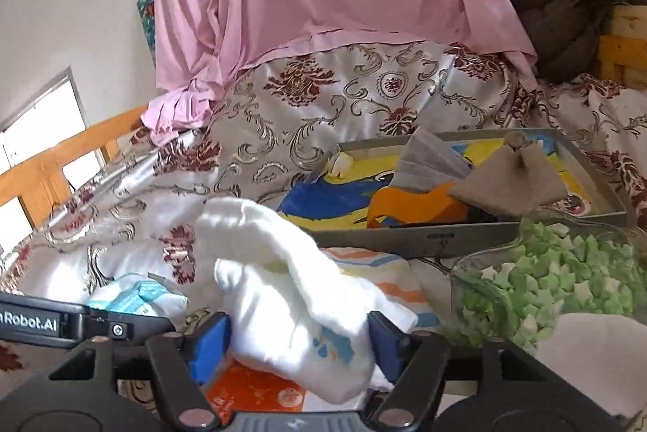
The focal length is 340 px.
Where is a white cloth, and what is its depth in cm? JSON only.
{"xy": [296, 312], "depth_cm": 13.2}
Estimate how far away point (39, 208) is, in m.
0.498
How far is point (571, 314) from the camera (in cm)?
11.6
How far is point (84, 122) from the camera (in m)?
1.309
